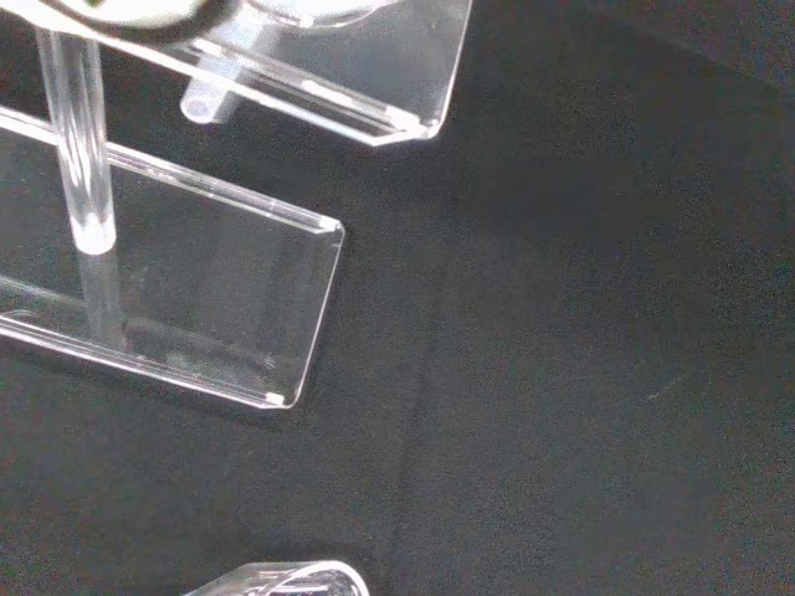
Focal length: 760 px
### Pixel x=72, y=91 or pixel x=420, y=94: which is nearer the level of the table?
Pixel x=72, y=91.

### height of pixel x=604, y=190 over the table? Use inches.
0.0 inches.

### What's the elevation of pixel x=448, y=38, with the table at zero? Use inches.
7.3 inches.

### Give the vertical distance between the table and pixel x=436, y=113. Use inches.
7.3 inches.

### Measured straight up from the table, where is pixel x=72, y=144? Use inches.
3.3 inches.

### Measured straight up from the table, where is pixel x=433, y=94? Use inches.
7.3 inches.

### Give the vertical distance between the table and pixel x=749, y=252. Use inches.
0.0 inches.

